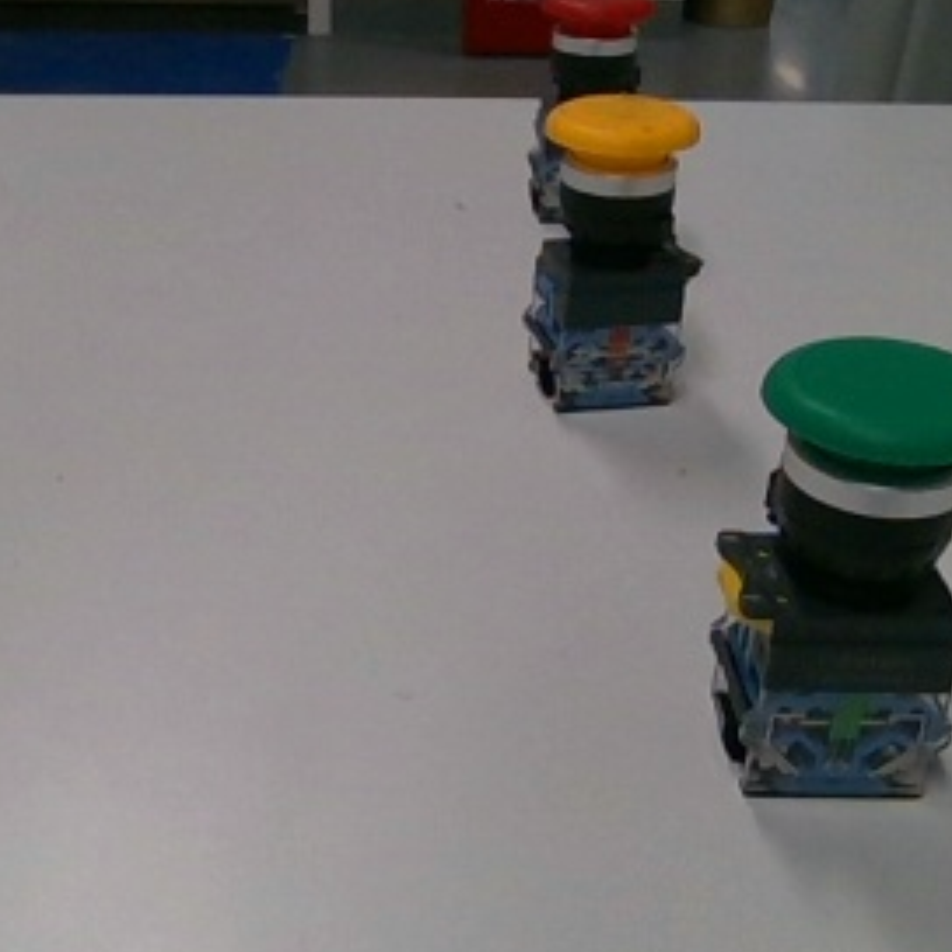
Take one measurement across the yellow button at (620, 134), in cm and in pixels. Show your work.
True size ~ 3.6 cm
Edges: (547, 134), (698, 134)
Size in the image = 698 - 547 = 151 px
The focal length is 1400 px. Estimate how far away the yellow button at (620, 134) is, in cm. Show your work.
Distance = focal length * true size / size in the image = 1400 * 3.6 / 151 = 33.4 cm
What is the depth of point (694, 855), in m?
0.24
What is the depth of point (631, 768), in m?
0.26
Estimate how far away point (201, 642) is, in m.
0.29
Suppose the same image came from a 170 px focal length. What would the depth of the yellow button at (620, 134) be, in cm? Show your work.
Distance = focal length * true size / size in the image = 170 * 3.6 / 151 = 4.1 cm
